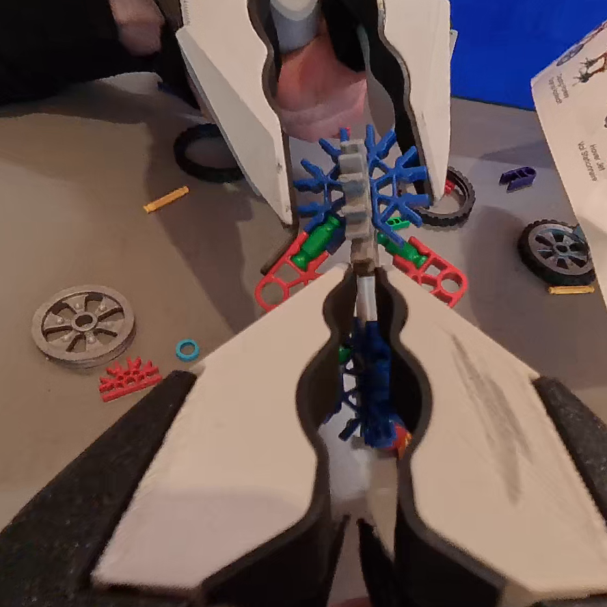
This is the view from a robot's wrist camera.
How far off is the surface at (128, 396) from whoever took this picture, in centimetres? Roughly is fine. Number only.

22

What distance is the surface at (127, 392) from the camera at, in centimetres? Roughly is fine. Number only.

22

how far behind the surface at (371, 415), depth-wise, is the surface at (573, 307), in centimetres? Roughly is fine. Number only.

13

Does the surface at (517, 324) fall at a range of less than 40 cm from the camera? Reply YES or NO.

YES.

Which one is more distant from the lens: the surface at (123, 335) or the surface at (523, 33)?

surface at (523, 33)

